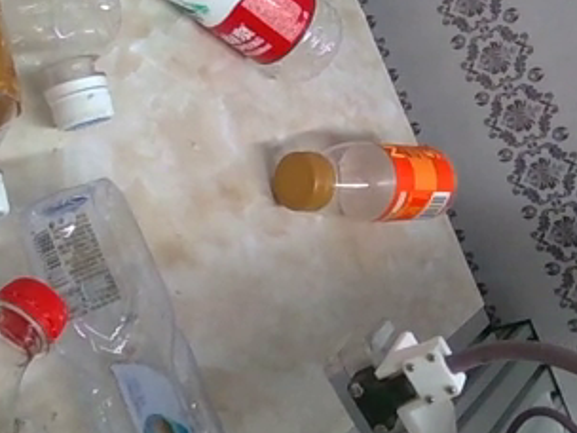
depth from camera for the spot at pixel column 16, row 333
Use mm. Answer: Its depth is about 301 millimetres.
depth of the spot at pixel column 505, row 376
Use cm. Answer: Depth: 68.2 centimetres.
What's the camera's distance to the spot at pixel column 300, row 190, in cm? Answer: Roughly 49.2 centimetres from the viewpoint.
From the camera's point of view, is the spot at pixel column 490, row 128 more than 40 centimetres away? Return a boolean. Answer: true
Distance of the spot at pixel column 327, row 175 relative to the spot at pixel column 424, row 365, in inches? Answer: I'd say 9.0 inches.
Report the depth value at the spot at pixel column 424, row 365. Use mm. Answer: It's roughly 279 millimetres from the lens.
